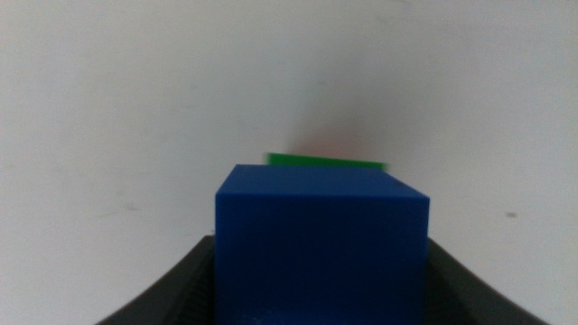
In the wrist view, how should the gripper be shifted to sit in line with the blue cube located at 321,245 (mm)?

right 3 and up 8

